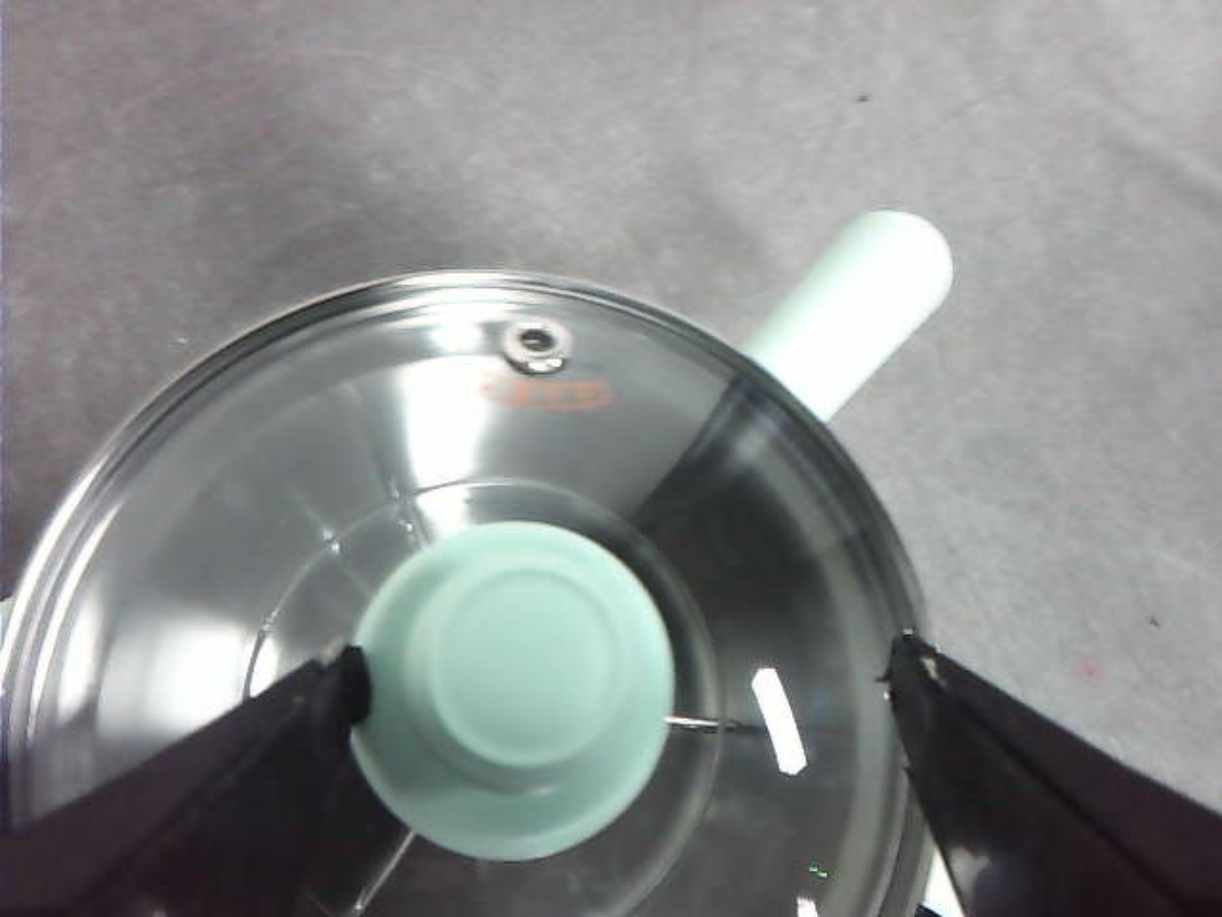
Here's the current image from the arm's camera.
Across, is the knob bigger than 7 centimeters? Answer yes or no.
no

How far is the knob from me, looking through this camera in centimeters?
11.3

